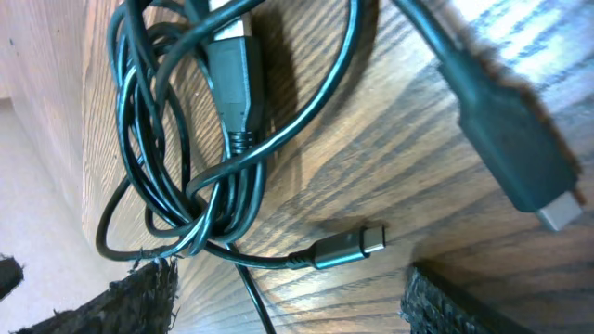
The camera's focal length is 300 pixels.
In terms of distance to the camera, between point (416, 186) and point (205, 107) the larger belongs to point (205, 107).
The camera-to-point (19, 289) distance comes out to 0.660 m.
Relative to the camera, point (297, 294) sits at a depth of 0.155 m.
